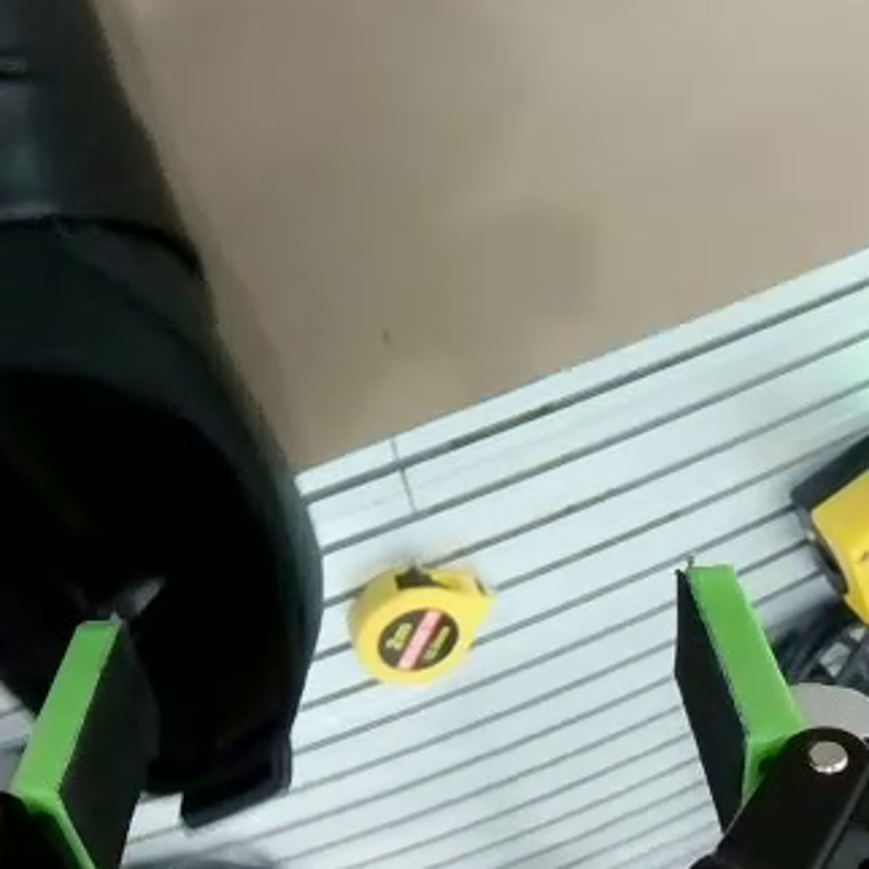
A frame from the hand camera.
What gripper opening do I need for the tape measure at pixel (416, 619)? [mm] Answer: Around 60 mm across.
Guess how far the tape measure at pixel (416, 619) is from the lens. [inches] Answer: About 17.5 in from the camera.
